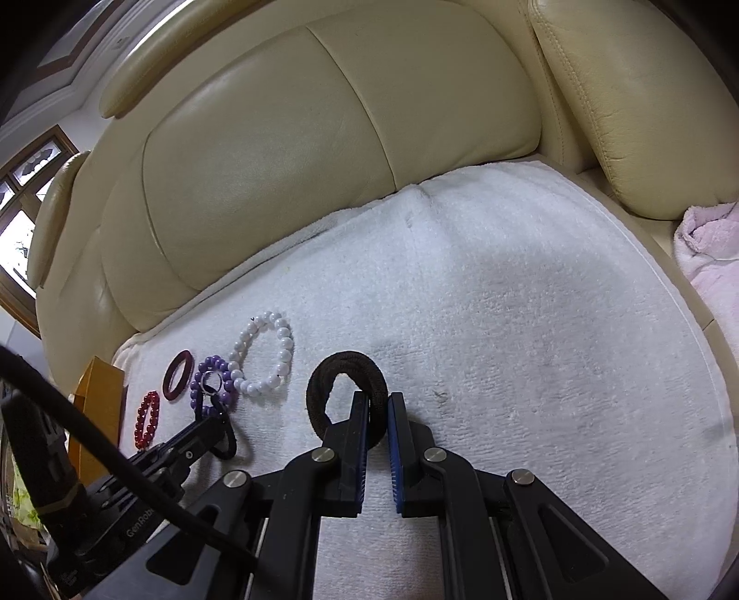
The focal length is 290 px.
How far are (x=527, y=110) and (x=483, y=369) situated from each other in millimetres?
317

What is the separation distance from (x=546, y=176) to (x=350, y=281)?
21.1 cm

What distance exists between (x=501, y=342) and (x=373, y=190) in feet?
0.640

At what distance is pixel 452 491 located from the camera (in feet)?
0.207

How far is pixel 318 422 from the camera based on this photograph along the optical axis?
12.5 cm

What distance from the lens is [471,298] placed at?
15.5 centimetres

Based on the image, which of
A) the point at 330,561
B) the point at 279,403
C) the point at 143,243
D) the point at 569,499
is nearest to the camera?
the point at 569,499

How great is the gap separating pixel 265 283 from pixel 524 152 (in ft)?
1.074

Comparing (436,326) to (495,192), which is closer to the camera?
(436,326)

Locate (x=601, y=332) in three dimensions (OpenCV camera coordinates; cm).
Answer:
(11.7, 0.4, 11.3)

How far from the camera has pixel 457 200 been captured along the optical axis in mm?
214

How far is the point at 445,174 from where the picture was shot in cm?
25.0

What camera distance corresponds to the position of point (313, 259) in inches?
9.41

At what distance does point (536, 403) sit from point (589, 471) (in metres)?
0.043

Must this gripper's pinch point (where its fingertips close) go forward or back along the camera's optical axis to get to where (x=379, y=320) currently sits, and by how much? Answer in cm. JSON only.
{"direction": "forward", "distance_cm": 4.5}

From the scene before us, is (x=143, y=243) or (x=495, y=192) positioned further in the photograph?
(x=143, y=243)

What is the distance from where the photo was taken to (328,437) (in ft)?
0.299

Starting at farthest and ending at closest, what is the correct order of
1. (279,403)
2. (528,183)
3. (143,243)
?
(143,243)
(528,183)
(279,403)

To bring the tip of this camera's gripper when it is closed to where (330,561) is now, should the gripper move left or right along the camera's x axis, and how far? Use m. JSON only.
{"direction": "left", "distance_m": 0.024}

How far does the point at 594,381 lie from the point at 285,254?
27.0 cm

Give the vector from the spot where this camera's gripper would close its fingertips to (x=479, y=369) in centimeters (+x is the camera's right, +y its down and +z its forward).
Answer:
(5.0, -1.5, 0.3)

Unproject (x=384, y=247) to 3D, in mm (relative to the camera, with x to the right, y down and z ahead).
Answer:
(8, -59, 208)

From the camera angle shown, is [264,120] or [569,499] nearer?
[569,499]

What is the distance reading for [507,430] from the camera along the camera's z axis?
11.1 cm

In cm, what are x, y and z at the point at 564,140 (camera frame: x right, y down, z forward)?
(24.6, -24.1, 24.7)

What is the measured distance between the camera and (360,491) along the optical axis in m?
0.071

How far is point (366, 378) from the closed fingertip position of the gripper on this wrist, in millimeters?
16
